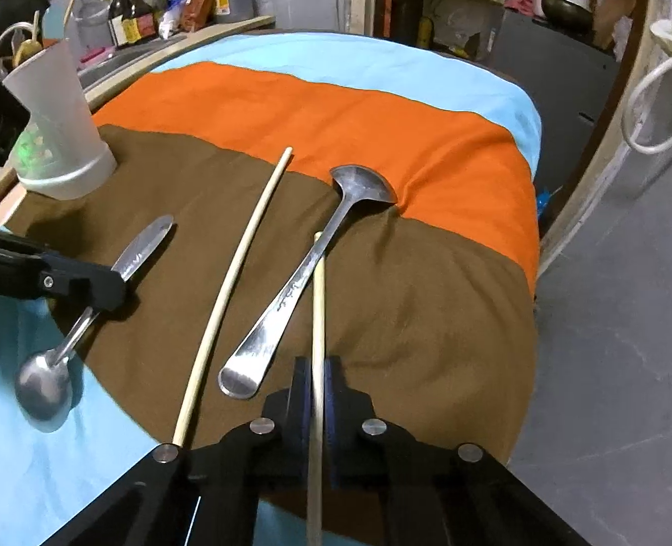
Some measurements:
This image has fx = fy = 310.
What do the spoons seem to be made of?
They seem to be made of shiny metal.
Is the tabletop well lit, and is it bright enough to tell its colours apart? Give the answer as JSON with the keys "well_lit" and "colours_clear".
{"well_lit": true, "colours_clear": true}
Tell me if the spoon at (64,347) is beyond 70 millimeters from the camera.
yes
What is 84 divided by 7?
84 divided by 7 is 12.
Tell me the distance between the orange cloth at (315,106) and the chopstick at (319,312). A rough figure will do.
approximately 202 millimeters
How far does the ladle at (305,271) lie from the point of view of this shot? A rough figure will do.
approximately 142 millimeters
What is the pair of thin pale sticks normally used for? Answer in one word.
Eating
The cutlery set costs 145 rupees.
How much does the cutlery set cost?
The cutlery set costs 145 rupees.
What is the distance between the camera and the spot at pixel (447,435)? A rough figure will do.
approximately 109 millimeters
